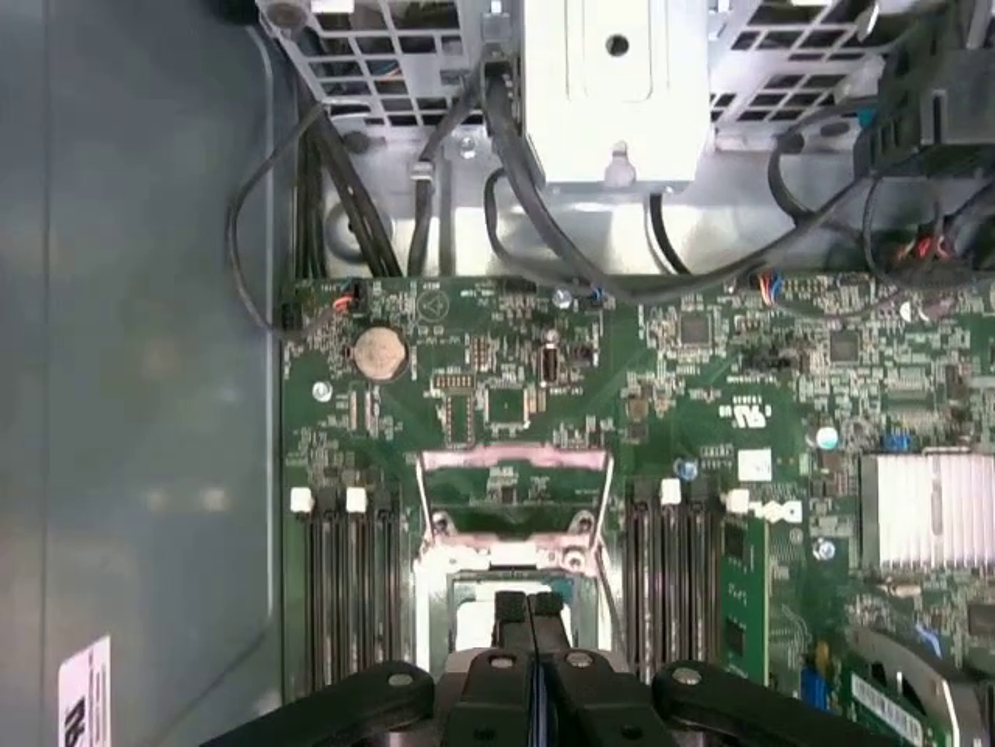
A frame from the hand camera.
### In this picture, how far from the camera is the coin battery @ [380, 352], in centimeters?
23.6

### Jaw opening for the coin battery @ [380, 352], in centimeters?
2.1

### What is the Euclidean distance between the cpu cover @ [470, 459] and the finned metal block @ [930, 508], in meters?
0.173

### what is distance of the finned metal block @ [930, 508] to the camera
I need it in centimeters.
22.7

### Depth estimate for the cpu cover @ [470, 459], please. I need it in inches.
9.4

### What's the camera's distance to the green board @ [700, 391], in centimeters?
24.0

